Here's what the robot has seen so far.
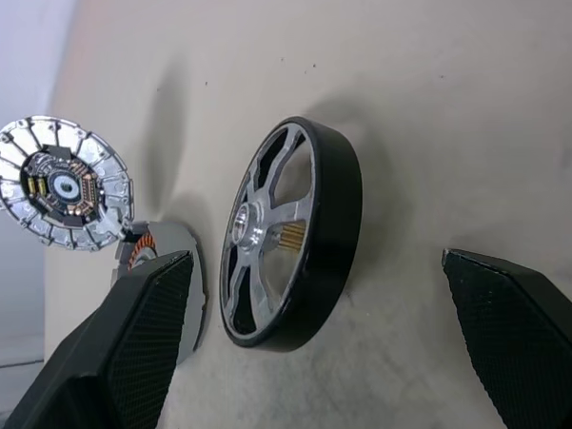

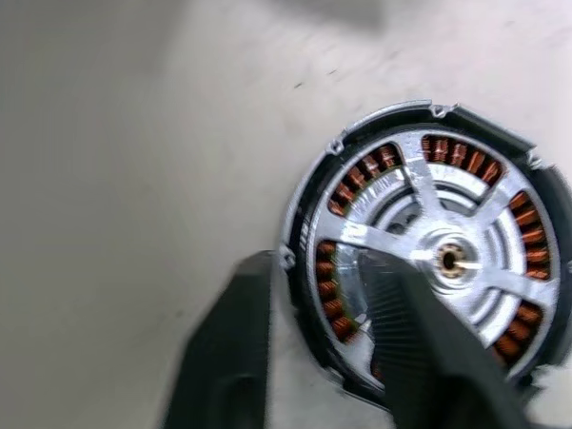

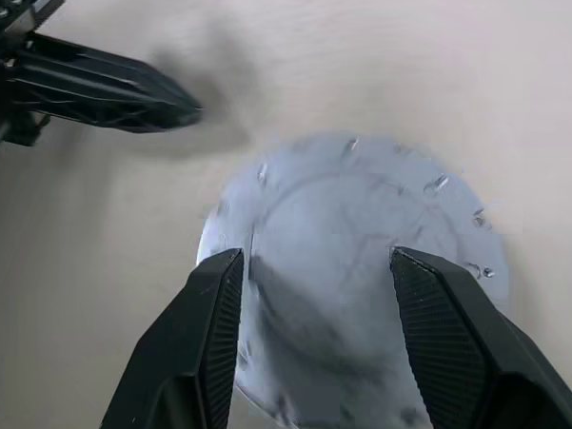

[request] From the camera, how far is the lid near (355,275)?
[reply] About 101mm
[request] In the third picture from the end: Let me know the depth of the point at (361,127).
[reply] About 136mm
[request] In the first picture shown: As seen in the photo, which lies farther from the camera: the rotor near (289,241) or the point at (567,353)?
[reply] The rotor near (289,241)
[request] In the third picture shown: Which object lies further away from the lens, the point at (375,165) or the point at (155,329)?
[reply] The point at (375,165)
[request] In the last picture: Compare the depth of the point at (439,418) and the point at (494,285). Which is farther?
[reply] The point at (494,285)
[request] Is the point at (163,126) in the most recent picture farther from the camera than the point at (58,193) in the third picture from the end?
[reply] No
